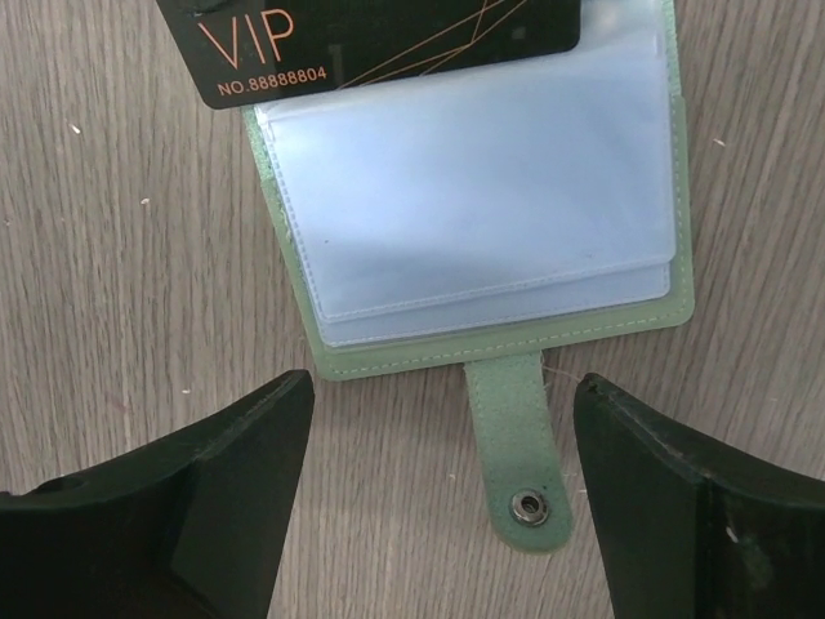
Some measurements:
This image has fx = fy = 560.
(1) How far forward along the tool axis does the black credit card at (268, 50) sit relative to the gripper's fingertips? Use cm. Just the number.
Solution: 3.8
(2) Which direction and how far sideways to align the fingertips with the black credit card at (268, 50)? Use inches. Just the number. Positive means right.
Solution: -1.4
